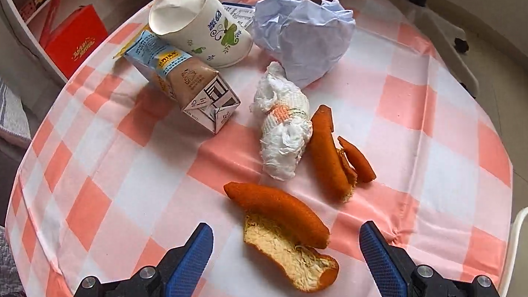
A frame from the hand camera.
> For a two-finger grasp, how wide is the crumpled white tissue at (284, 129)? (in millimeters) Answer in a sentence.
The estimated width of the crumpled white tissue at (284, 129) is 32 mm.
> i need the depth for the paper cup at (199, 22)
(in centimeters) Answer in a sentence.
The distance between the lens and the paper cup at (199, 22) is 12.7 cm.
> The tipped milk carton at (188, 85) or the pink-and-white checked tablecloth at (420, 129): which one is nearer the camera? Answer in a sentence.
Depth-wise, of the tipped milk carton at (188, 85) and the pink-and-white checked tablecloth at (420, 129), the nearer is the tipped milk carton.
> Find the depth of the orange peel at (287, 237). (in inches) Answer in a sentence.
From the viewpoint of this photo, the orange peel at (287, 237) is 5.4 in away.
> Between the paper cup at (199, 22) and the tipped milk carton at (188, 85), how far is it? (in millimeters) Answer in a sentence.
Going straight from the tipped milk carton at (188, 85) to the paper cup at (199, 22) covers 50 mm.
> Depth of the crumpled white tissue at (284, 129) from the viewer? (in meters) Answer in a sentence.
The distance from the camera to the crumpled white tissue at (284, 129) is 0.136 m.
